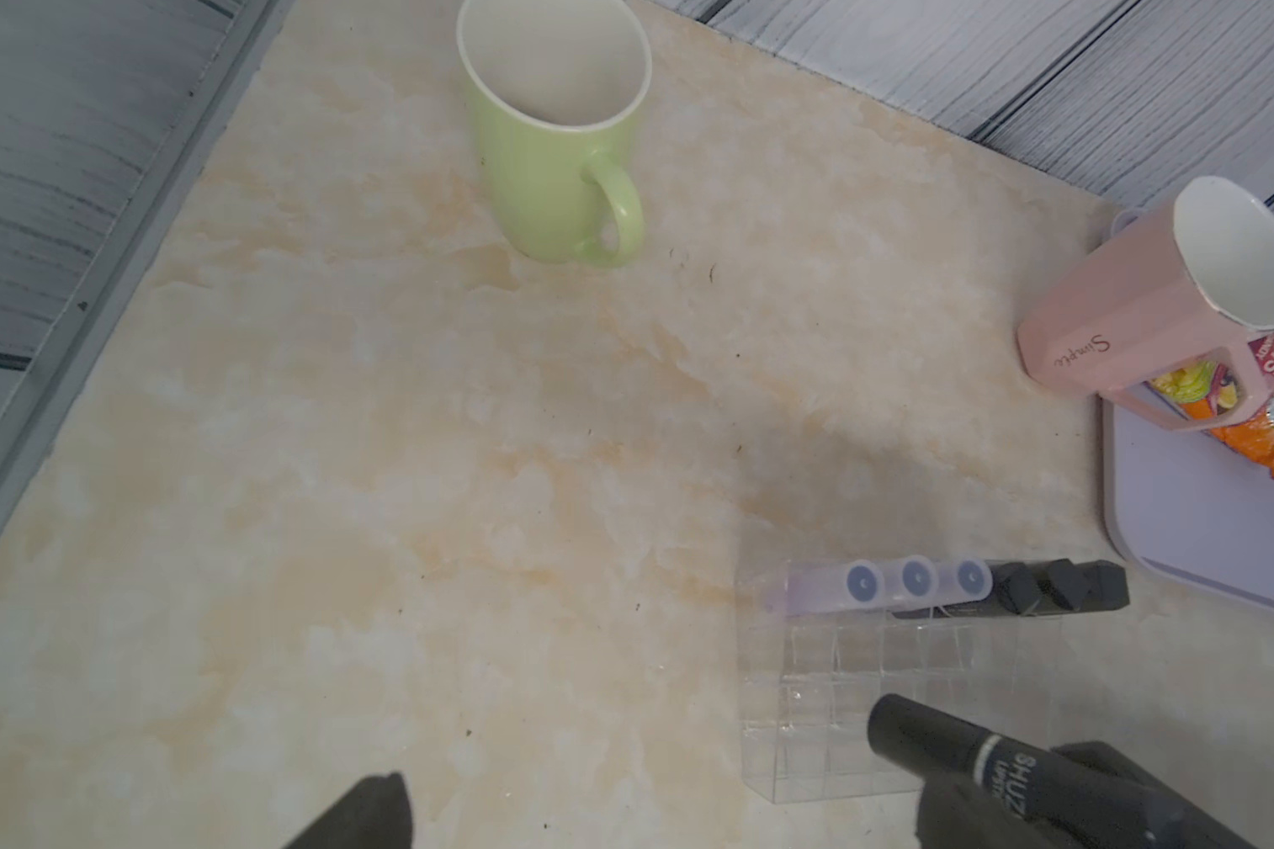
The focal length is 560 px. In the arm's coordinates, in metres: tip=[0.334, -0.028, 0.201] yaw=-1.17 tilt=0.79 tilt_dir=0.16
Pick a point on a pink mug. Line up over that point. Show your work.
Pink mug: at (1191, 282)
Spot straight below the gripper: (558, 703)
Error right in the image ≈ 0.287 m
Error up in the image ≈ 0.182 m
Image right, in the arm's axes = (cos(yaw), sin(yaw)) = (cos(-1.17), sin(-1.17)) = (0.390, -0.921)
Image up, in the arm's axes = (-sin(yaw), cos(yaw)) = (0.921, 0.390)
Move = error right × image right + error up × image up = 0.287 × (0.390, -0.921) + 0.182 × (0.921, 0.390) = (0.280, -0.193) m
Target = tip + move = (0.334, -0.028) + (0.280, -0.193) = (0.614, -0.221) m
Distance to move = √(0.280² + (-0.193)²) = 0.340 m
Already lined up (within 0.02 m)? 0.340 ≥ 0.02, so no
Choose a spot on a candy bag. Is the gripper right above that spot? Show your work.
Candy bag: at (1202, 390)
Spot straight below the gripper: (558, 703)
Error right in the image ≈ 0.391 m
Error up in the image ≈ 0.169 m
Image right, in the arm's axes = (cos(yaw), sin(yaw)) = (cos(-1.17), sin(-1.17)) = (0.390, -0.921)
Image up, in the arm's axes = (-sin(yaw), cos(yaw)) = (0.921, 0.390)
Move = error right × image right + error up × image up = 0.391 × (0.390, -0.921) + 0.169 × (0.921, 0.390) = (0.308, -0.294) m
Target = tip + move = (0.334, -0.028) + (0.308, -0.294) = (0.642, -0.322) m
Distance to move = √(0.308² + (-0.294)²) = 0.426 m
Lined up (within 0.02 m)? 0.426 ≥ 0.02, so no
